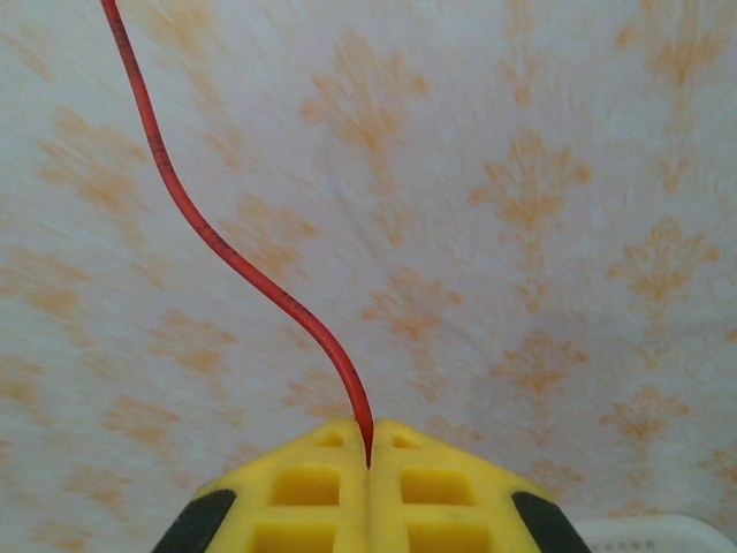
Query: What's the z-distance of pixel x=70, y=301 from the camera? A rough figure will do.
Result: 274mm
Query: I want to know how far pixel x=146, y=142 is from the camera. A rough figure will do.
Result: 222mm
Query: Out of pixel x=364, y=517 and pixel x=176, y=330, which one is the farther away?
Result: Pixel x=176, y=330
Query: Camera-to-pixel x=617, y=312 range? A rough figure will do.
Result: 265mm
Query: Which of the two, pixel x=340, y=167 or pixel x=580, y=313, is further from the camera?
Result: Pixel x=580, y=313
